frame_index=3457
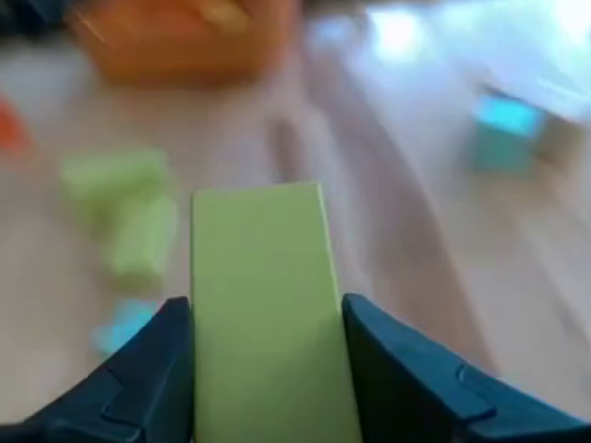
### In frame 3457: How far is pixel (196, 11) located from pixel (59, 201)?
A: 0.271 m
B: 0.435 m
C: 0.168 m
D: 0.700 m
A

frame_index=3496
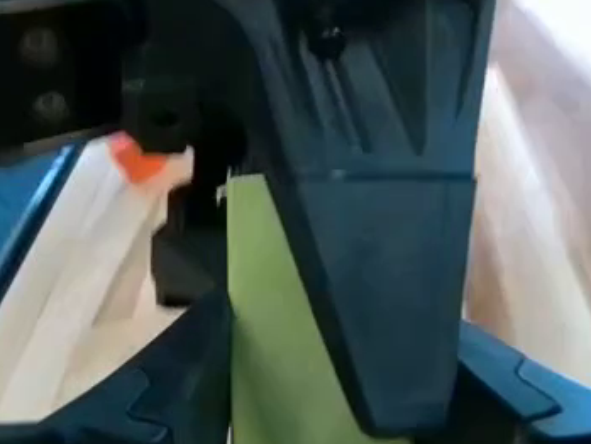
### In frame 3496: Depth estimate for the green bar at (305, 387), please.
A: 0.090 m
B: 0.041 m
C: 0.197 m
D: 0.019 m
A

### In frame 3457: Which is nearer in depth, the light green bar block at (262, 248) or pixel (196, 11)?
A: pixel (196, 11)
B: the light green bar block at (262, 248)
B

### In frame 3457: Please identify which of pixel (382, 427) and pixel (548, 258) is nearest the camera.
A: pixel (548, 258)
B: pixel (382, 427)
B

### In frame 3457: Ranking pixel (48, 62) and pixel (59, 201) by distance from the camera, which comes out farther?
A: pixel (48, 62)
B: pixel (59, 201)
A

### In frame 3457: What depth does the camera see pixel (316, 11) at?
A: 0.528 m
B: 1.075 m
A

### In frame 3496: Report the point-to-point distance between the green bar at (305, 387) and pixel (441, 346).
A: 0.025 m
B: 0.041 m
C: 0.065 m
A

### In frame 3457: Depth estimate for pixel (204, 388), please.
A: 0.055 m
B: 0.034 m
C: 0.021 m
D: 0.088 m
D

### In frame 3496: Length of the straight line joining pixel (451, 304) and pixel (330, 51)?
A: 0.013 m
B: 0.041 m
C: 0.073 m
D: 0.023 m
B

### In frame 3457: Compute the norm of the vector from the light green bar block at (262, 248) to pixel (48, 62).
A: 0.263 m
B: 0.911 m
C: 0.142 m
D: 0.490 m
D

